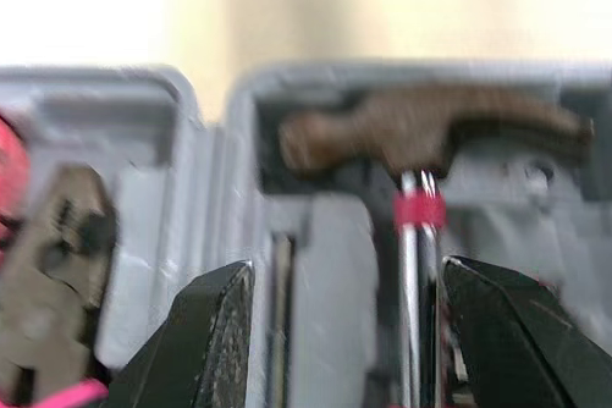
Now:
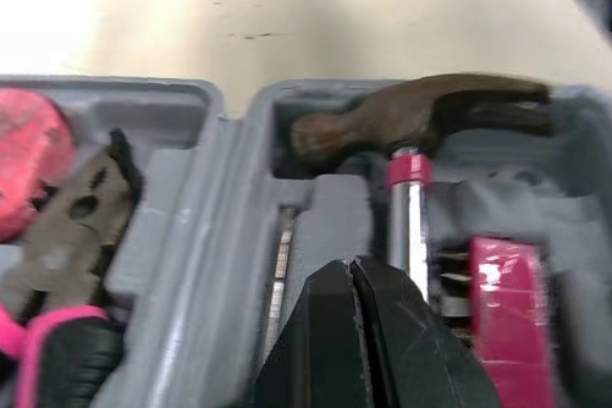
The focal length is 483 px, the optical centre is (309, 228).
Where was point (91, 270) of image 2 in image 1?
[77, 338]
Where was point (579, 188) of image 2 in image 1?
[596, 190]
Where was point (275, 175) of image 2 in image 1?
[264, 189]
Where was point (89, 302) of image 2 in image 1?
[83, 377]
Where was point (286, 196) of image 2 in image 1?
[280, 221]
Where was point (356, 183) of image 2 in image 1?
[357, 210]
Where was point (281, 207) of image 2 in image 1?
[275, 235]
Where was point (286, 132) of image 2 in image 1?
[272, 130]
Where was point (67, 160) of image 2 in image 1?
[22, 180]
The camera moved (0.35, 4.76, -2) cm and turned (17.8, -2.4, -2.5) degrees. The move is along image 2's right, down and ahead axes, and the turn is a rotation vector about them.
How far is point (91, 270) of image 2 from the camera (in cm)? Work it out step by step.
In image 1: (77, 338)
Lens distortion: small
With the camera's turn undone = (77, 338) rotated by (-17.8, 2.4, 2.5) degrees = (65, 498)
Shift in y = 498 − 270 = 228 px
Pixels from centre = 498 − 228 = 270 px
Depth = (focal length × move down − pixels from centre × move ahead) ÷ shift = (483 × 4.76 − 270 × (-2)) ÷ 228 = (2299.08 − (-540)) ÷ 228 = 2839.08 ÷ 228 = 12.5 cm
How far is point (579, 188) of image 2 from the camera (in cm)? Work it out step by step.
In image 1: (596, 190)
Lens distortion: small
With the camera's turn undone = (596, 190) rotated by (-17.8, 2.4, 2.5) degrees = (631, 357)
Shift in y = 357 − 188 = 169 px
Pixels from centre = 357 − 228 = 129 px
Depth = (focal length × move down − pixels from centre × move ahead) ÷ shift = (483 × 4.76 − 129 × (-2)) ÷ 169 = (2299.08 − (-258)) ÷ 169 = 2557.08 ÷ 169 = 15.1 cm
